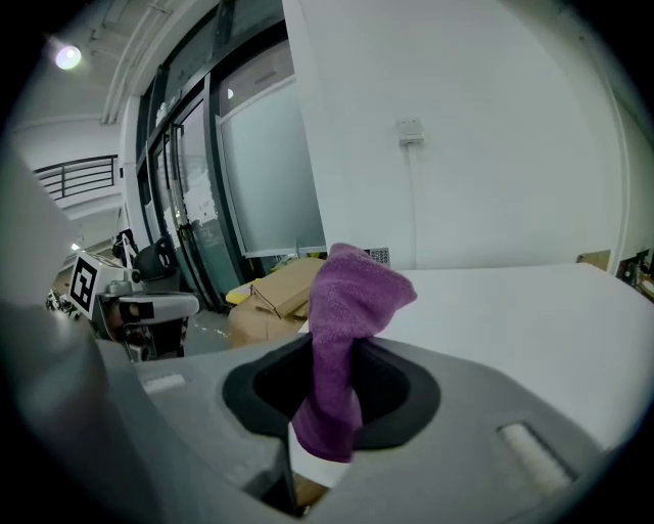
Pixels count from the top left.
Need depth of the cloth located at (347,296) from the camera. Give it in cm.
9.6 centimeters

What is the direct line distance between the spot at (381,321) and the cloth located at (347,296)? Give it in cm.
3.0 centimeters

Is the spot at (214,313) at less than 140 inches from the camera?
Yes

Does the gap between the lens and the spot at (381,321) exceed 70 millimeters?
Yes

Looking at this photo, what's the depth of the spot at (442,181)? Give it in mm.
440 millimeters

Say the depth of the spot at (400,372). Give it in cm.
5.4 centimeters

